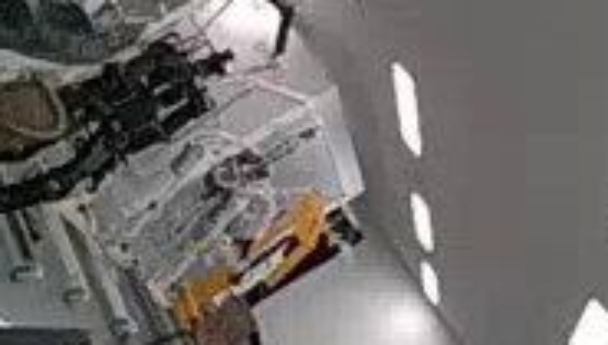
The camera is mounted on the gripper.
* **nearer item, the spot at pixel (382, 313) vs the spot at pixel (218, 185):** The spot at pixel (218, 185).
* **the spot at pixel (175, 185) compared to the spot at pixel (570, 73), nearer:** The spot at pixel (570, 73).
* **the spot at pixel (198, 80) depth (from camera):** 338 centimeters.
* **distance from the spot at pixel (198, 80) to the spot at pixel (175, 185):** 222 centimeters.
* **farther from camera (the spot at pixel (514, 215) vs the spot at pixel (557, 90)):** The spot at pixel (514, 215).
